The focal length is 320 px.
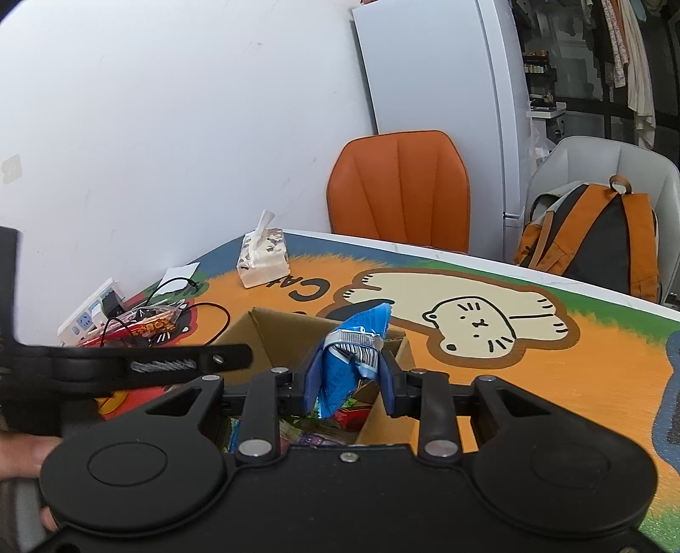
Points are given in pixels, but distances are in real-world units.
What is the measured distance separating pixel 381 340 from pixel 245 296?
0.44 m

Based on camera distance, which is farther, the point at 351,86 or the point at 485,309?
the point at 351,86

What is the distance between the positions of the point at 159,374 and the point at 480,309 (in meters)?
0.36

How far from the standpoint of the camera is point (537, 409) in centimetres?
6.8

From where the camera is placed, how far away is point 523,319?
346mm

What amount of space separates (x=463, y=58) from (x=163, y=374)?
1.09 meters

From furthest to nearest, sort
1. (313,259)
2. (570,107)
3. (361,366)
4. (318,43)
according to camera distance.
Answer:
(570,107) → (318,43) → (313,259) → (361,366)

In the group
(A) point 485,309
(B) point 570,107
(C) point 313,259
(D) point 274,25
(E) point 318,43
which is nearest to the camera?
(A) point 485,309

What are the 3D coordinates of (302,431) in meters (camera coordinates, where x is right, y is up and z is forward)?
(-0.036, -0.119, 0.230)

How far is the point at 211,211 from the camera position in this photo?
0.78 meters

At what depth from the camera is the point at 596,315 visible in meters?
0.31

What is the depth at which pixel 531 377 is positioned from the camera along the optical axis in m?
0.27

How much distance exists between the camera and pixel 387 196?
105.4 centimetres

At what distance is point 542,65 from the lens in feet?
6.29

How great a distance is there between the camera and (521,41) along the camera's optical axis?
1.97m

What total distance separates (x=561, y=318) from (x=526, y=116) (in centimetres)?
104.7

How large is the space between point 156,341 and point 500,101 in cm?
108.4

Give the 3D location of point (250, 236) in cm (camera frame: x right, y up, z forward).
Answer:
(-18.9, 8.5, 59.3)

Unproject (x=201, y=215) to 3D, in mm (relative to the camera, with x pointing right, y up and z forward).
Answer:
(-386, 170, 764)

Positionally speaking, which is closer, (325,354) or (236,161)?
(325,354)

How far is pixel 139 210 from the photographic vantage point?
2.081 feet

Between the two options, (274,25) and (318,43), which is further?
(318,43)

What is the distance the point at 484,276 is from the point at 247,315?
0.34 metres
